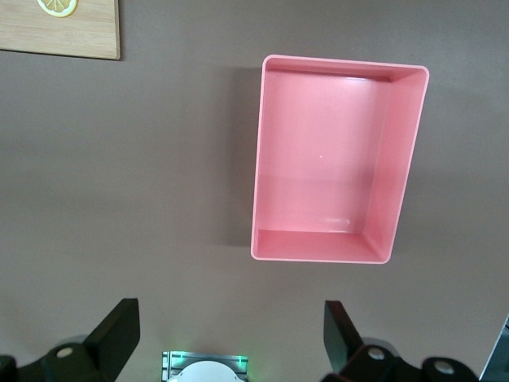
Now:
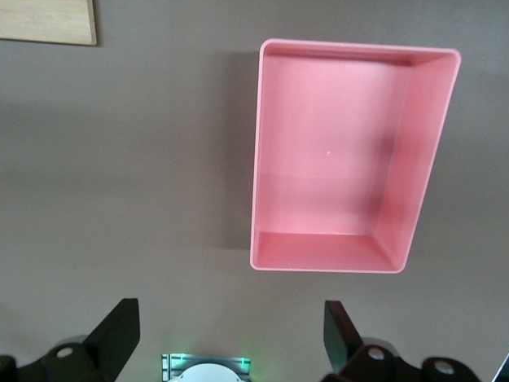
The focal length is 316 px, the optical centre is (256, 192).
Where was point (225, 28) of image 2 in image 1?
[231, 48]
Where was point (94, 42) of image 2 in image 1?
[118, 57]
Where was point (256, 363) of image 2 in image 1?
[254, 361]
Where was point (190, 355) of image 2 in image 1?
[190, 353]
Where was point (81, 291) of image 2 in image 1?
[88, 287]
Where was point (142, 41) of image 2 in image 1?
[160, 57]
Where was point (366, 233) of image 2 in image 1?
[355, 231]
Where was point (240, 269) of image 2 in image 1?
[241, 265]
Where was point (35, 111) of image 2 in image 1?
[60, 115]
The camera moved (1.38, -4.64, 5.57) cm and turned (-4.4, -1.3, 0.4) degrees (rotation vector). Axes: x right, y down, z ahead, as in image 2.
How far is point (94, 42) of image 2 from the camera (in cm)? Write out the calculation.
Same point in image 1: (118, 57)
Lens distortion: small
Without the rotation = (118, 57) rotated by (4.4, 1.3, -0.4) degrees = (121, 30)
Shift in x = 121 − 94 = 27 px
Pixels from centre = 121 − 256 = -135 px
Depth = (focal length × move right − pixels from centre × move ahead) / shift = (316 × 1.38 − (-135) × 5.57) / 27 = (436.08 − (-751.95)) / 27 = 1188.03 / 27 = 44.0 cm
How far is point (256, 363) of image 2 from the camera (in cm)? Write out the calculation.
Same point in image 1: (254, 361)
Lens distortion: small
Without the rotation = (254, 361) rotated by (4.4, 1.3, -0.4) degrees = (262, 331)
Shift in y = 331 − 363 = -32 px
Pixels from centre = 331 − 192 = 139 px
Depth = (focal length × move down − pixels from centre × move ahead) / shift = (316 × (-4.64) − 139 × 5.57) / (-32) = (-1466.24 − 774.23) / (-32) = -2240.47 / (-32) = 70.0 cm
